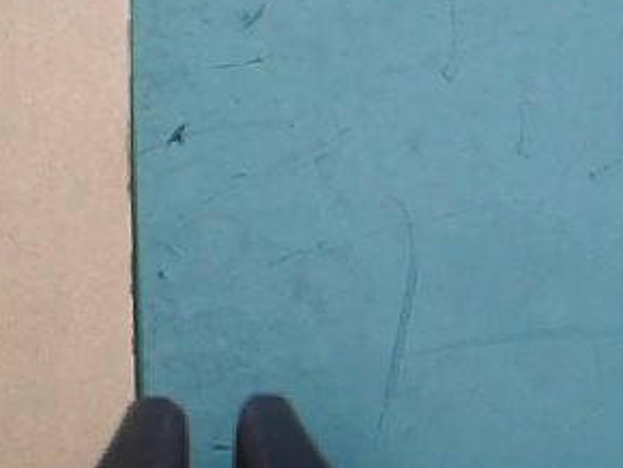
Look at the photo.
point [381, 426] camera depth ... 22.4 cm
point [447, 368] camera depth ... 22.7 cm
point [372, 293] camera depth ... 23.0 cm
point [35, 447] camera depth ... 22.1 cm
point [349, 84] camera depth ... 24.0 cm
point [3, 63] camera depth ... 23.9 cm
